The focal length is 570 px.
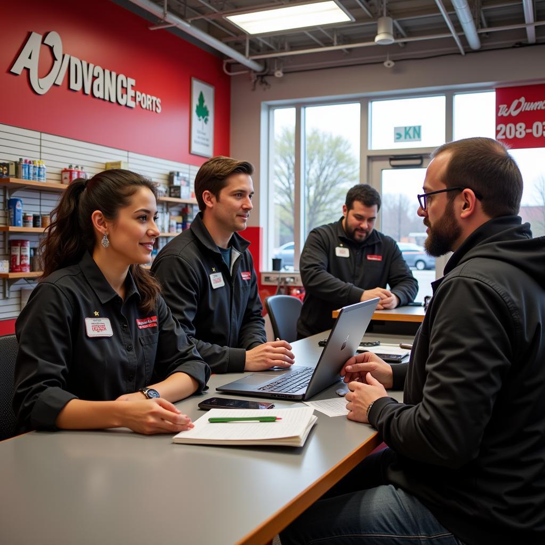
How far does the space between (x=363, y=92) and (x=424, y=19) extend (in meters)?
1.06

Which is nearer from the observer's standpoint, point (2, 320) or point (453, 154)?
point (453, 154)

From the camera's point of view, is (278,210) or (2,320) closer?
(2,320)

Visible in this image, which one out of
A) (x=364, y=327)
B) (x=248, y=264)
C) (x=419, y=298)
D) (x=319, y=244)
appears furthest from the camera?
(x=419, y=298)

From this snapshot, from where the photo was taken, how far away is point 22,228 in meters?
4.18

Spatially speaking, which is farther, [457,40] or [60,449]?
[457,40]

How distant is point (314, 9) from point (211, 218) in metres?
3.33

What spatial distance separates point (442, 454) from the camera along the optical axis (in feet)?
4.07

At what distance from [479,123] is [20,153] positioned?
4.99 metres

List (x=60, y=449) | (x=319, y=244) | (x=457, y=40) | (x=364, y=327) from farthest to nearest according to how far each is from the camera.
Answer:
(x=457, y=40), (x=319, y=244), (x=364, y=327), (x=60, y=449)

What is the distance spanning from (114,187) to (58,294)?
45 centimetres

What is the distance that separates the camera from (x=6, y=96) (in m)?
4.29

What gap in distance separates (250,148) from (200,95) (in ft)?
3.30

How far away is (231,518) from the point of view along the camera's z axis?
1.02 meters

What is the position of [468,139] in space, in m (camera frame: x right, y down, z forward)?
(0.56, -0.38, 1.61)

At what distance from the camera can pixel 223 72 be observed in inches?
290

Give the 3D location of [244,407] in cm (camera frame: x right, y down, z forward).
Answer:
(-8, 39, 164)

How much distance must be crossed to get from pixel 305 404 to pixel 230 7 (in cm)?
537

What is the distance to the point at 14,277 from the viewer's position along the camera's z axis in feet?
13.6

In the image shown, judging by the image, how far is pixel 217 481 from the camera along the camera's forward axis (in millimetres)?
1173

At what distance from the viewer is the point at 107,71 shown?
5.25 meters

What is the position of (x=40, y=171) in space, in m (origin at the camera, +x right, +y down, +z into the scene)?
(-1.78, -0.77, 4.34)

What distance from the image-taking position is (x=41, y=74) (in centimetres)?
455
